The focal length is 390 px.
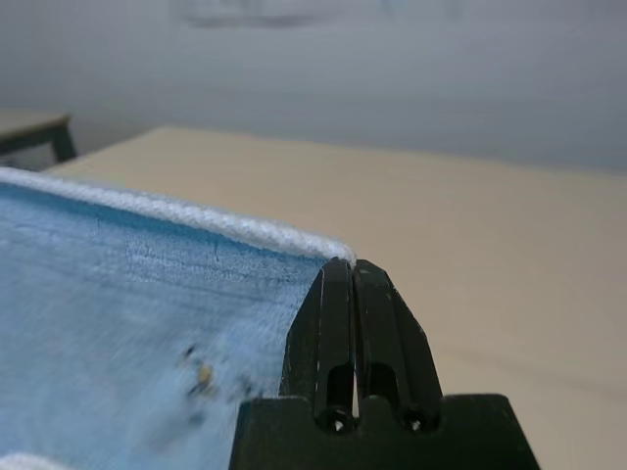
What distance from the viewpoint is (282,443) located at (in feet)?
0.20

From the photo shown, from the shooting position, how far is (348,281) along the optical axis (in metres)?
0.11

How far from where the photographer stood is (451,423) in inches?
2.45

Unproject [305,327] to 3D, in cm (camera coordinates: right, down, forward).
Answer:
(-0.1, 2.2, 9.4)

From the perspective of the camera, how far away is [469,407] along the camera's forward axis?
6.6 centimetres

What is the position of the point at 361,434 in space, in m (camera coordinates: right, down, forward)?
(0.009, 0.032, 0.062)

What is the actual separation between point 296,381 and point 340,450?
0.02 m

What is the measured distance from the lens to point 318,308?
0.10 metres

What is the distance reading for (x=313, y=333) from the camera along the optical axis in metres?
0.09

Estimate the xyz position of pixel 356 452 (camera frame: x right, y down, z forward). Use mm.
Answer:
(7, 33, 58)

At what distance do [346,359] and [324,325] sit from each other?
1.1cm

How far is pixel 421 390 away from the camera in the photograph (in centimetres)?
7.4

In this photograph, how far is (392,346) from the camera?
3.31 inches

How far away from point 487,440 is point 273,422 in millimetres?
34

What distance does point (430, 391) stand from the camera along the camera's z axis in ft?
0.24
